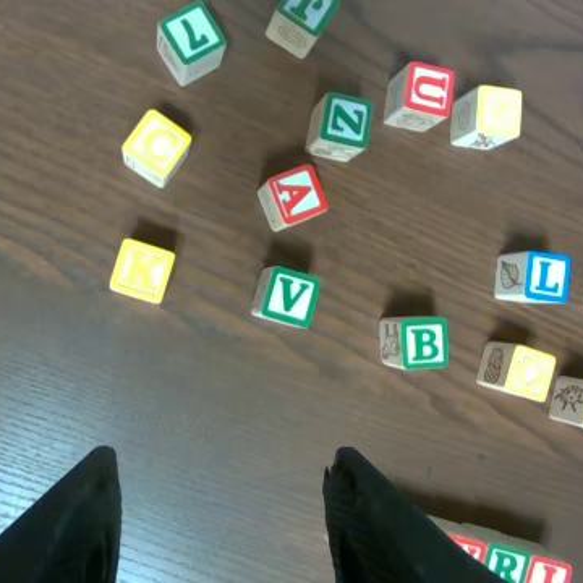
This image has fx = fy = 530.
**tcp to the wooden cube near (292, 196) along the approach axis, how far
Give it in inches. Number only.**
9.0

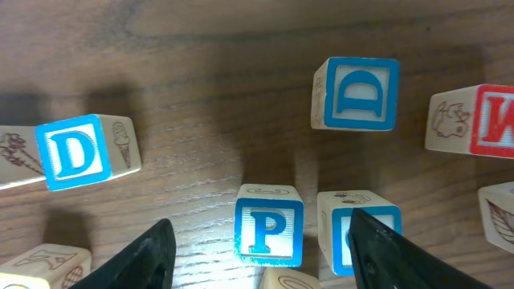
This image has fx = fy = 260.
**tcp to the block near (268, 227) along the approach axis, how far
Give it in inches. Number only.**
0.6

